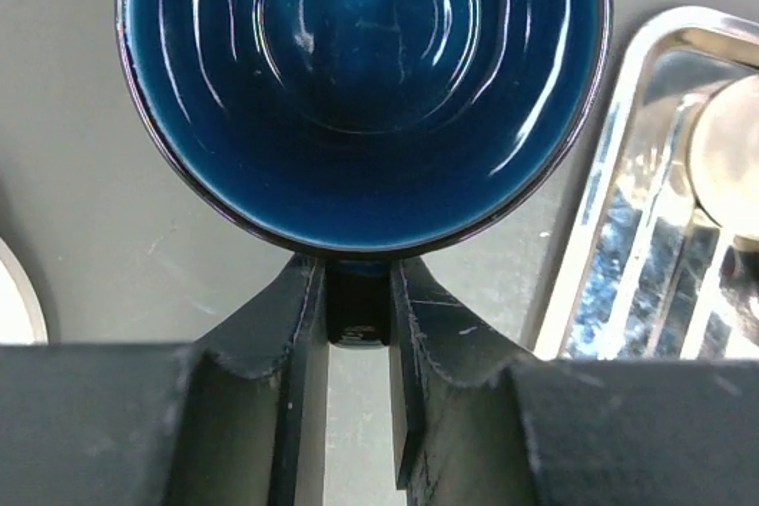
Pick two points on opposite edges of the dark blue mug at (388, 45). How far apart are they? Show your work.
Real size: about 9.6 cm
Opposite edges: (119, 45), (606, 45)
Apparent size = 606 - 119 = 487 px
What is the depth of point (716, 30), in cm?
28.8
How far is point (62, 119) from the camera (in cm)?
29.5
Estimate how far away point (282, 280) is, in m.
0.109
